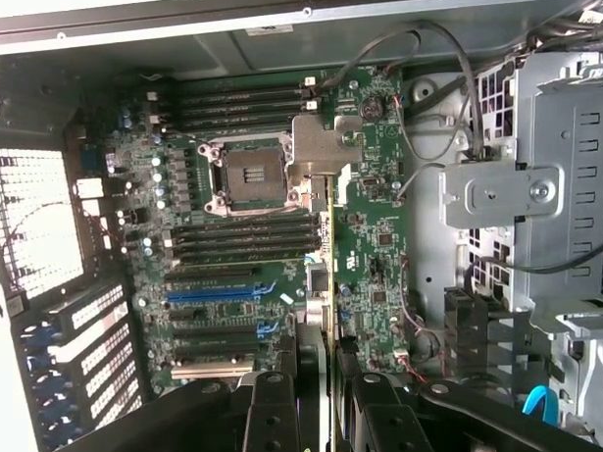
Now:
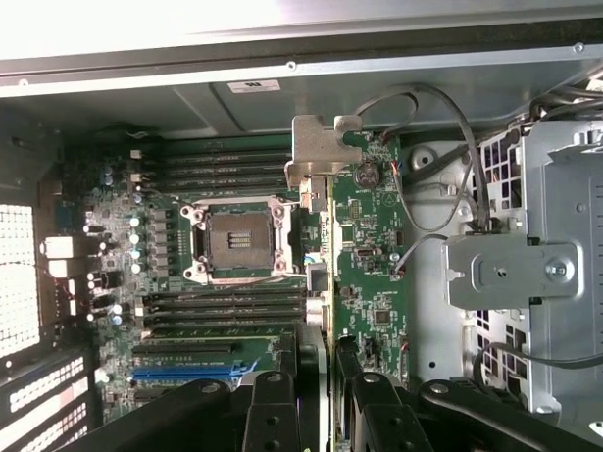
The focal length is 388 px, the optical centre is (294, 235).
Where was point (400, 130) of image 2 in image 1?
[403, 64]
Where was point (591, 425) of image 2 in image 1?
[558, 316]
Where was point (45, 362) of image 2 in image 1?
[92, 289]
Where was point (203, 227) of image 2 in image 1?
[220, 164]
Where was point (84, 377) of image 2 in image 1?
[124, 303]
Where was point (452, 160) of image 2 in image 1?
[451, 91]
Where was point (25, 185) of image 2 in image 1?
[56, 131]
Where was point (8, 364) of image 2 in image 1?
[63, 291]
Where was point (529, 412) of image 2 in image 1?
[509, 311]
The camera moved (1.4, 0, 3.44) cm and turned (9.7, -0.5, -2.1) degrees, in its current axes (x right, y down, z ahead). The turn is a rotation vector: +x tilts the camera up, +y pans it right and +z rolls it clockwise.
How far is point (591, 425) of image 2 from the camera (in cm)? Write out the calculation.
Same point in image 1: (558, 316)
Lens distortion: small
Without the rotation = (558, 316) rotated by (-9.7, 0.5, 2.1) degrees = (573, 399)
Disparity in y = 399 - 425 = -26 px
Pixels from centre = 399 - 235 = 164 px
Depth = (focal length × move down - pixels from centre × move ahead) / disparity = (388 × 0 - 164 × 3.44) / (-26) = (0 - 564.16) / (-26) = -564.16 / (-26) = 21.7 cm
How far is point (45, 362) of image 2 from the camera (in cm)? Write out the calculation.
Same point in image 1: (92, 289)
Lens distortion: small
Without the rotation = (92, 289) rotated by (-9.7, 0.5, 2.1) degrees = (86, 350)
Disparity in x = 86 - 45 = 41 px
Pixels from centre = 86 - 294 = -208 px
Depth = (focal length × move right - pixels from centre × move ahead) / disparity = (388 × 1.4 - (-208) × 3.44) / 41 = (543.2 - (-715.52)) / 41 = 1258.72 / 41 = 30.7 cm
